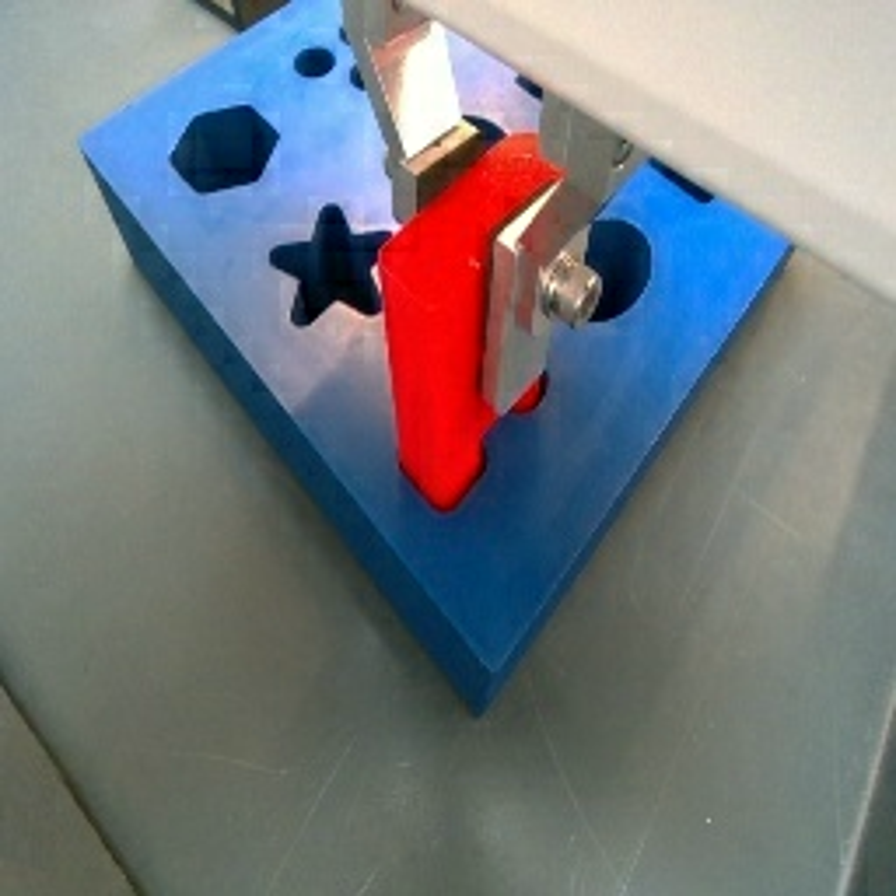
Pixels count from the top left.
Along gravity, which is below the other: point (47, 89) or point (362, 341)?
Point (47, 89)
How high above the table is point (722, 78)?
15.7 cm
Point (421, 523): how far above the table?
4.8 cm
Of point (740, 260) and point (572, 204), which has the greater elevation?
Point (572, 204)
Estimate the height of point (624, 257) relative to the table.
3.6 cm
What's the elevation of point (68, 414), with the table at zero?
0.0 cm
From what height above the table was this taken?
19.4 cm
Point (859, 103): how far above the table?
16.0 cm
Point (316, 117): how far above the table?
4.9 cm
